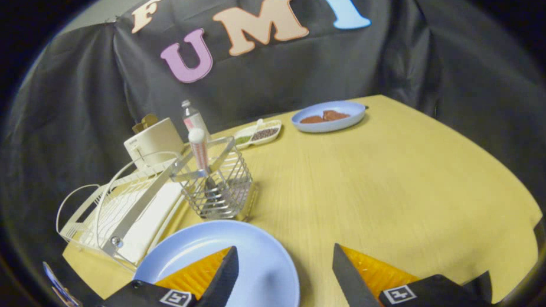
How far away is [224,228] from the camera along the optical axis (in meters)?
0.209

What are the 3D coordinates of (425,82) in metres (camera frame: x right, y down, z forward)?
(0.608, -0.367, 0.556)

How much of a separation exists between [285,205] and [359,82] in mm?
688

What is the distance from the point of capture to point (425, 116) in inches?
15.01

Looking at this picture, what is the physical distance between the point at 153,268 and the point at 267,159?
30.6 cm

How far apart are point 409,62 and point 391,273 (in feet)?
2.800

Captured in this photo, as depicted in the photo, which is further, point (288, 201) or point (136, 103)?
point (136, 103)

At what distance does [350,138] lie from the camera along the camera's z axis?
0.375 meters

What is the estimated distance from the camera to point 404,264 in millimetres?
113

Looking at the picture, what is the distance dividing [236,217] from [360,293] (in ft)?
0.631

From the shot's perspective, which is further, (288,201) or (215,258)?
(288,201)

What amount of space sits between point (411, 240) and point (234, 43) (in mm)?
969

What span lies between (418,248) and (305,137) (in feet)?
1.165

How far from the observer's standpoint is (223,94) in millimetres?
889

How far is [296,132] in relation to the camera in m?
0.483

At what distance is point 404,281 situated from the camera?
0.063 m

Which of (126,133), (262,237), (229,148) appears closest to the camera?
(262,237)

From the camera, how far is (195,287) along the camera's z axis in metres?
0.074

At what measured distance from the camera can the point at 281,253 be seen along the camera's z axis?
0.148 metres

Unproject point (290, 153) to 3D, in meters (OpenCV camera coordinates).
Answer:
(0.035, 0.000, 0.388)

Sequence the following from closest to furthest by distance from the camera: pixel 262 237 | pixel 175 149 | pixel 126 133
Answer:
pixel 262 237 < pixel 175 149 < pixel 126 133

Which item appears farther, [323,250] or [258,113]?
[258,113]

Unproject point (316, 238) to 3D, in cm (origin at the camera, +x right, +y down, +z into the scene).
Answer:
(4.5, 10.2, 18.2)
